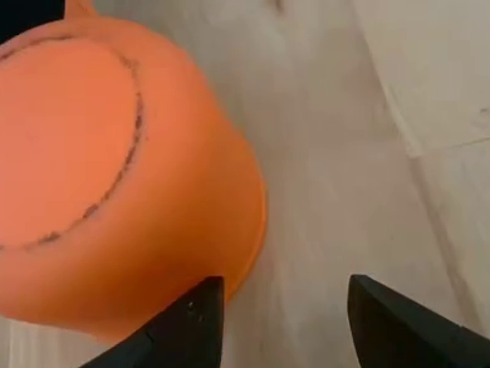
Give me the side offset to the orange cup seen at (91, 196), measured from the fingertips. I need it in centimeters. Tell me briefly.
Maybe 4.2 centimeters to the left.
For the gripper to line up with the orange cup seen at (91, 196), what vertical move in the tool frame is needed? I need it in centimeters. Tell me briefly.
I'd say 3.4 centimeters up.
If I'm looking through this camera, how far away is the orange cup seen at (91, 196)? I need it in centimeters. Tell me briefly.
8.1 centimeters.
